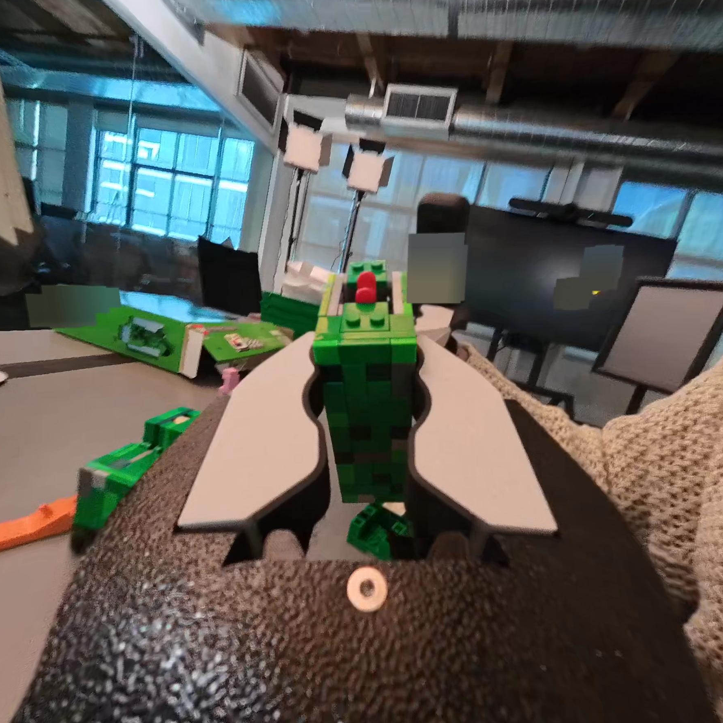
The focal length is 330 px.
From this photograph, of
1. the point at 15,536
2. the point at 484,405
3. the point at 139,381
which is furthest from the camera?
the point at 139,381

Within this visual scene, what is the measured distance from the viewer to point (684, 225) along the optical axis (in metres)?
3.606

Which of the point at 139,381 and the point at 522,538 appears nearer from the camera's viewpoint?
the point at 522,538

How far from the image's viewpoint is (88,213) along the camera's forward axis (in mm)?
4482

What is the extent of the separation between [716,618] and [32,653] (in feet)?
1.226

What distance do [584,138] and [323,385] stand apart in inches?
164.60

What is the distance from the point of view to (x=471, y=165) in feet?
13.177

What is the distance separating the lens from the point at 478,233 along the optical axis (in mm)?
2788

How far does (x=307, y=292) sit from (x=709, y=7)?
2719mm

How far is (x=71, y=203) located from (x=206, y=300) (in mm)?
4871

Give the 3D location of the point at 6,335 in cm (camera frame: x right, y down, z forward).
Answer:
(-50.8, -3.8, 47.4)

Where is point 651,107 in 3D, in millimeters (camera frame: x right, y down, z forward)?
(2810, -2462, 3147)

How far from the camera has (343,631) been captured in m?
0.045

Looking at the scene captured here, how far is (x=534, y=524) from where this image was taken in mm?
62

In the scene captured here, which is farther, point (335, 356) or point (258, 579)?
point (335, 356)

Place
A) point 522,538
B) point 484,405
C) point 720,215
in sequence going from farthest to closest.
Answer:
point 720,215, point 484,405, point 522,538

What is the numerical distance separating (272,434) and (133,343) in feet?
1.689

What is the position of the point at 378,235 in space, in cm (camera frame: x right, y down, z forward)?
(23.1, -169.9, 440.7)

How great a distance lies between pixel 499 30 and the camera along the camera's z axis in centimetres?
208.1

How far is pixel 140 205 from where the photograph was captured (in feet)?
15.875

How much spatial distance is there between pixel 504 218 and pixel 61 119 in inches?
223.95

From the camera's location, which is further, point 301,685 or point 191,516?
point 191,516

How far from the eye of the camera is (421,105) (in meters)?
3.183
